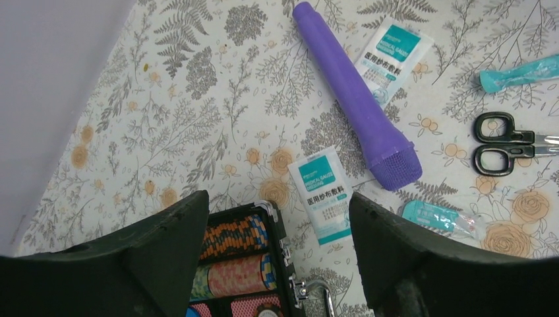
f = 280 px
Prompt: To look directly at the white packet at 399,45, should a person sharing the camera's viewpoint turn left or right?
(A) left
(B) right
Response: B

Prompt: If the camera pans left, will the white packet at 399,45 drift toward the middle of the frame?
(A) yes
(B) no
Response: B

